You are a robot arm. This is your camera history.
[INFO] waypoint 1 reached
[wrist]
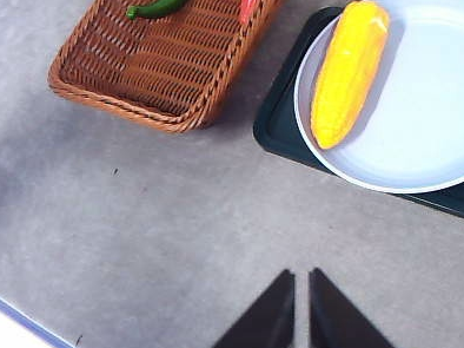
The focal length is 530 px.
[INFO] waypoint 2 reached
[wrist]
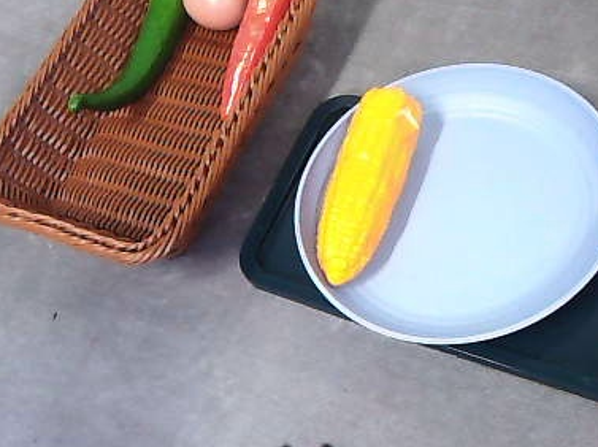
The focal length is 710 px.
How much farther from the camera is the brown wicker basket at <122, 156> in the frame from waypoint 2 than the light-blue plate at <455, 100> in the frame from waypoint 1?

0.115 m

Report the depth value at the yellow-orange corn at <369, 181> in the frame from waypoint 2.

0.437 m

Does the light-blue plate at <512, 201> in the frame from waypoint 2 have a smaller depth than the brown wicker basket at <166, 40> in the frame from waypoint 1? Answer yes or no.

yes

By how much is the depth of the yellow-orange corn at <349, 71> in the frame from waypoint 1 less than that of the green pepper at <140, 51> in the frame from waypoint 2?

0.126 m

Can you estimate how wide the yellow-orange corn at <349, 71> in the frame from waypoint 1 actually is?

0.045 m

